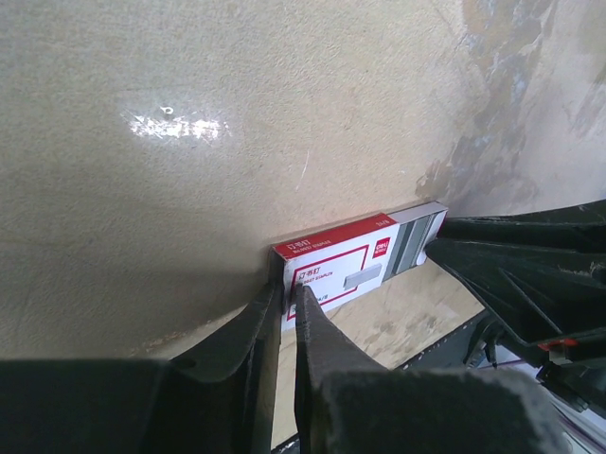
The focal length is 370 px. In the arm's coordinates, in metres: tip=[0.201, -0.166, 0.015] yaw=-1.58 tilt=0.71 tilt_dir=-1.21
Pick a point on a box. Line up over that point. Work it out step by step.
Box: pixel (333, 268)
Going straight down, the gripper lands at: (288, 290)
Offset right in the picture ≈ 0.022 m
Offset up in the picture ≈ 0.001 m
Picture right, in the arm's axes = (cos(yaw), sin(yaw)) = (cos(-1.58), sin(-1.58)) = (-0.009, -1.000)
Picture up, in the arm's axes = (-sin(yaw), cos(yaw)) = (1.000, -0.009)
Move = offset right * picture right + offset up * picture up = 0.022 * (-0.009, -1.000) + 0.001 * (1.000, -0.009) = (0.001, -0.022) m
Goal = tip + move = (0.201, -0.166) + (0.001, -0.022) = (0.202, -0.188) m
Length of the move = sqrt(0.001^2 + (-0.022)^2) = 0.022 m
Lined up before the move (within 0.02 m)? 0.022 >= 0.02, so no
